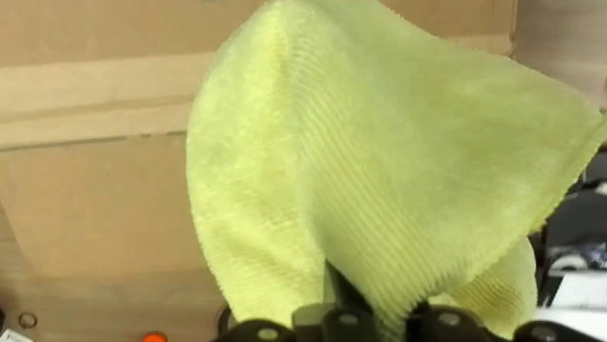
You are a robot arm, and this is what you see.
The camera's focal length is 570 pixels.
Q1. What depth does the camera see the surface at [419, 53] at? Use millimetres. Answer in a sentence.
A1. The estimated depth of the surface at [419, 53] from the camera is 192 millimetres.

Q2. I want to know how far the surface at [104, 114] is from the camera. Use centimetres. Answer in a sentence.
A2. The surface at [104, 114] appears at a camera distance of 49.8 centimetres.

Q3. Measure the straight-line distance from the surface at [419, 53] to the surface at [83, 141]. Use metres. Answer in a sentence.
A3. From the surface at [419, 53] to the surface at [83, 141] it is 0.396 metres.

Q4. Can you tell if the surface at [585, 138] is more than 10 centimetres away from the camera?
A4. yes

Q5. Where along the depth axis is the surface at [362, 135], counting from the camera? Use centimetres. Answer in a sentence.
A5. The range from the camera to the surface at [362, 135] is 16.4 centimetres.

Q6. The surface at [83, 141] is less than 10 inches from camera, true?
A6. no

